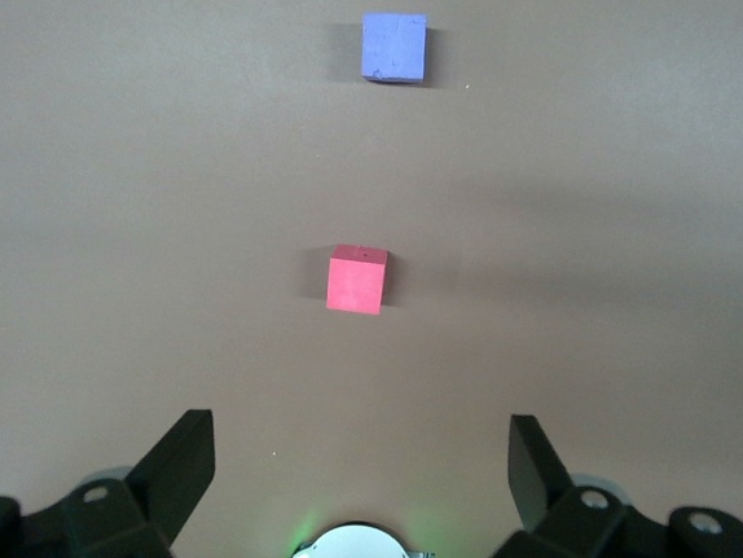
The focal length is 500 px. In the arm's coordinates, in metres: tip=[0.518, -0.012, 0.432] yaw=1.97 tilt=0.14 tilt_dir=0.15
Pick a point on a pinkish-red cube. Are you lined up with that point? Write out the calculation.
Pinkish-red cube: pixel (356, 280)
Spot straight below the gripper: (396, 224)
Gap right in the image ≈ -0.044 m
Gap up in the image ≈ -0.052 m
Image right, in the arm's axes = (cos(yaw), sin(yaw)) = (cos(1.97), sin(1.97)) = (-0.389, 0.921)
Image up, in the arm's axes = (-sin(yaw), cos(yaw)) = (-0.921, -0.389)
Move = gap right · image right + gap up · image up = -0.044 · (-0.389, 0.921) + (-0.052) · (-0.921, -0.389) = (0.065, -0.020) m
Goal = tip + move = (0.518, -0.012) + (0.065, -0.020) = (0.583, -0.032) m
Length of the move = √(0.065² + (-0.020)²) = 0.068 m
Lined up (within 0.02 m)? 0.068 ≥ 0.02, so no
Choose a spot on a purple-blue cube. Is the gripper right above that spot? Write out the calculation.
Purple-blue cube: pixel (396, 45)
Spot straight below the gripper: (396, 224)
Gap right in the image ≈ 0.006 m
Gap up in the image ≈ 0.186 m
Image right, in the arm's axes = (cos(yaw), sin(yaw)) = (cos(1.97), sin(1.97)) = (-0.389, 0.921)
Image up, in the arm's axes = (-sin(yaw), cos(yaw)) = (-0.921, -0.389)
Move = gap right · image right + gap up · image up = 0.006 · (-0.389, 0.921) + 0.186 · (-0.921, -0.389) = (-0.174, -0.067) m
Goal = tip + move = (0.518, -0.012) + (-0.174, -0.067) = (0.344, -0.079) m
Length of the move = √((-0.174)² + (-0.067)²) = 0.186 m
Lined up (within 0.02 m)? 0.186 ≥ 0.02, so no
